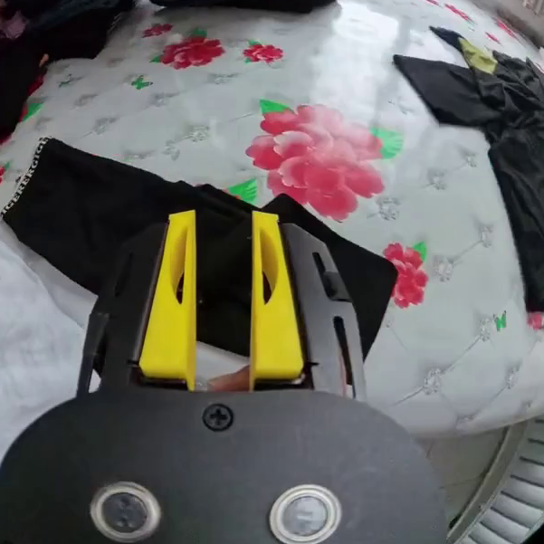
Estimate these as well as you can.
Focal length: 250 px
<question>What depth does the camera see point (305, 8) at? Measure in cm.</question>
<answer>48.1 centimetres</answer>
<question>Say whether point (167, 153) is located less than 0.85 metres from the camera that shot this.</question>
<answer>yes</answer>
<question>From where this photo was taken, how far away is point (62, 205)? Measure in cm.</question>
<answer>31.7 centimetres</answer>
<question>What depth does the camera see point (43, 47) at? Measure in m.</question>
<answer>0.348 metres</answer>
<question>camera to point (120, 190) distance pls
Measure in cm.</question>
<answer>32.9 centimetres</answer>
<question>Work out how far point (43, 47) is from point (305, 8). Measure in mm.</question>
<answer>843 millimetres</answer>
